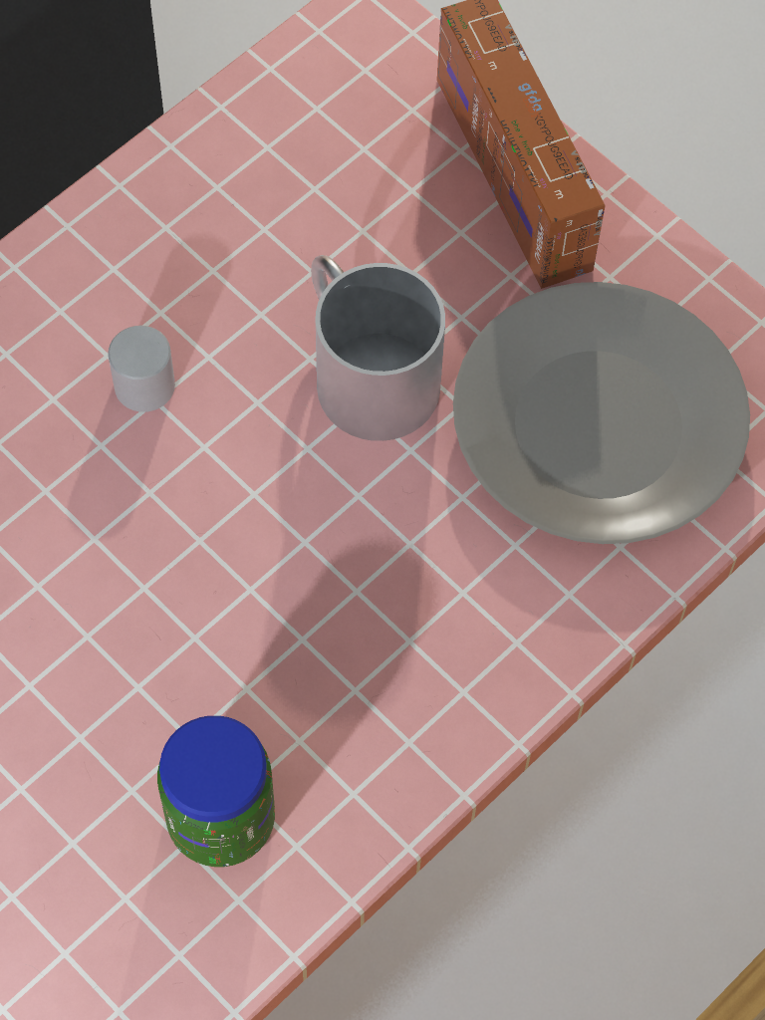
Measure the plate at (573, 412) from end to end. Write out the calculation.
Real span ≈ 19.8 cm
Edge pixels: (453, 412), (749, 412)
Span in the image = 749 − 453 = 296 px
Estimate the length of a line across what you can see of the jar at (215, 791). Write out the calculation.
Real span ≈ 6.6 cm
Edge pixels: (162, 802), (272, 780)
Span in the image = √((272 − 162)² + (802 − 780)²) = 112 px
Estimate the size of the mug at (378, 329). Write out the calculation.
Real span ≈ 12.1 cm
Edge pixels: (378, 263), (378, 440)
Span in the image = 440 − 263 = 177 px
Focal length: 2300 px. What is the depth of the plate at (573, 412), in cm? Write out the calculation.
Distance from the camera = focal length × real span ÷ span in the image = 2300 × 19.8 ÷ 296 = 153.9 cm
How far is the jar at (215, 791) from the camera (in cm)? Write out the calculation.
Distance from the camera = focal length × real span ÷ span in the image = 2300 × 6.6 ÷ 112 = 135.5 cm
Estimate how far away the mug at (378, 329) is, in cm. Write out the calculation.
Distance from the camera = focal length × real span ÷ span in the image = 2300 × 12.1 ÷ 177 = 157.2 cm
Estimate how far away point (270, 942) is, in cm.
140.3
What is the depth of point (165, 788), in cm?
134.3
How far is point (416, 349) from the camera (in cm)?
158.1
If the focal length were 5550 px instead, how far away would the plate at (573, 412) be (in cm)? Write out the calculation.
Distance from the camera = focal length × real span ÷ span in the image = 5550 × 19.8 ÷ 296 = 371.2 cm
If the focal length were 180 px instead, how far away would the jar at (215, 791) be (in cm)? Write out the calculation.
Distance from the camera = focal length × real span ÷ span in the image = 180 × 6.6 ÷ 112 = 10.6 cm
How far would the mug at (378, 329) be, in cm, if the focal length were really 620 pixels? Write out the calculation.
Distance from the camera = focal length × real span ÷ span in the image = 620 × 12.1 ÷ 177 = 42.4 cm
